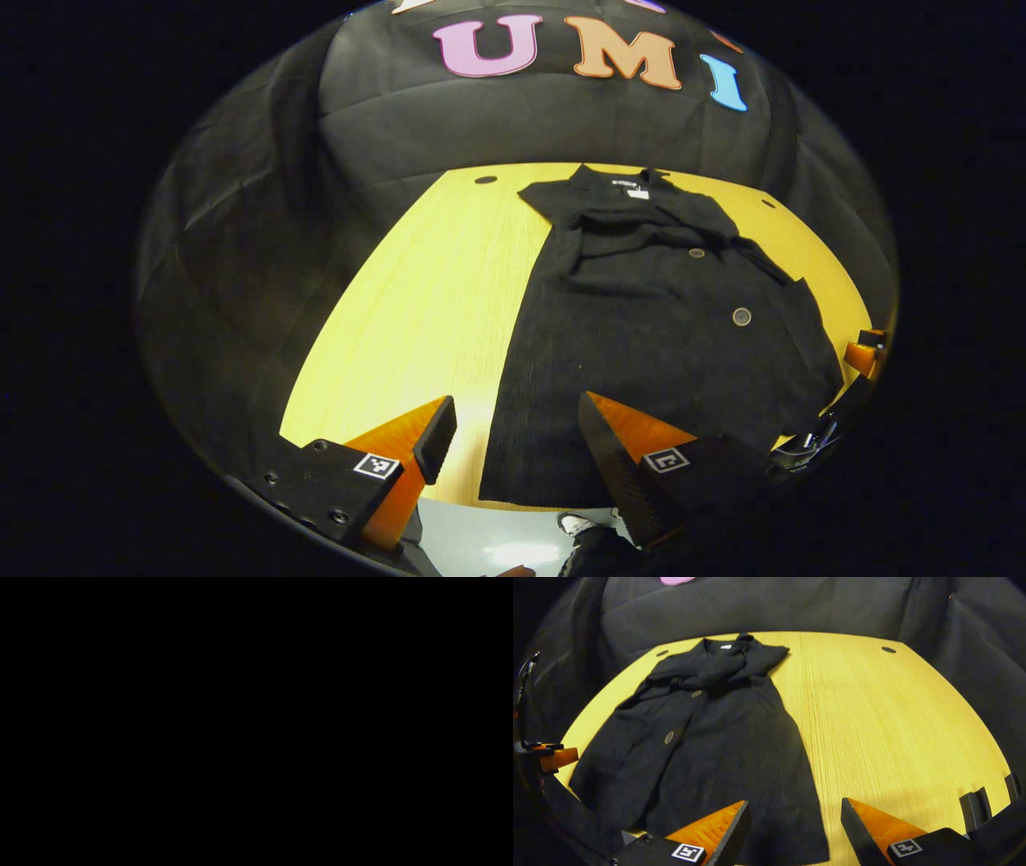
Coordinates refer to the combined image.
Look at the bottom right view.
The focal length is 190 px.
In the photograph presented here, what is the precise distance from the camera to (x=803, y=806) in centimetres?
17.2

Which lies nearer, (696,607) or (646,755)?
(646,755)

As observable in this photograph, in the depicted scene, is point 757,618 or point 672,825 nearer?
point 672,825

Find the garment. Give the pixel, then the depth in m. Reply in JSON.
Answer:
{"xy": [712, 754], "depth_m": 0.233}

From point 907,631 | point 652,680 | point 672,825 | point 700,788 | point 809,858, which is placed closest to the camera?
point 809,858

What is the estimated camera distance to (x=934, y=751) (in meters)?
0.20

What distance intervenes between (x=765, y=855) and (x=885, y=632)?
96.6 centimetres

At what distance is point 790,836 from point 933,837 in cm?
12.9

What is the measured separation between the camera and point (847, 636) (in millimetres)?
636

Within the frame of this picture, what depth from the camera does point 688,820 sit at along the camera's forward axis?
0.16 m

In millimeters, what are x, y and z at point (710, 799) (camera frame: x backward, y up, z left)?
(-184, -92, 66)

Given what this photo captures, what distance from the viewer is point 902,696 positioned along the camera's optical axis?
0.32 metres

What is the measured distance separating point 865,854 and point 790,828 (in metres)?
0.09

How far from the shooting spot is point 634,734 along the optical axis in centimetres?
26.7

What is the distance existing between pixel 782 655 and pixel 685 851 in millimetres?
458

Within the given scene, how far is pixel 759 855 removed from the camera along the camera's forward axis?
13.5 centimetres

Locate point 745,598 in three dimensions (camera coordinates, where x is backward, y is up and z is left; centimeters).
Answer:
(-66.3, 60.1, 11.7)

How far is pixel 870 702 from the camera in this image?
11.60 inches
